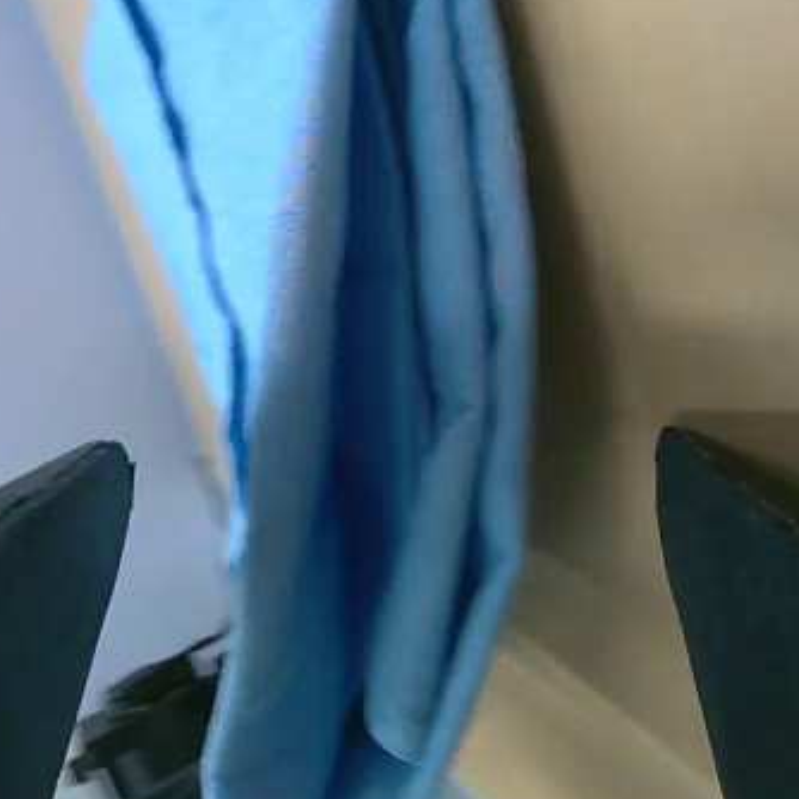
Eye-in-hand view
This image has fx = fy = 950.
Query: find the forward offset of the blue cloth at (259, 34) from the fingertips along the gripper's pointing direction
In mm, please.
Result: 76 millimeters.
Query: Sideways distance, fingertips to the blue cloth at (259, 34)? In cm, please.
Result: Left: 2.6 centimeters.
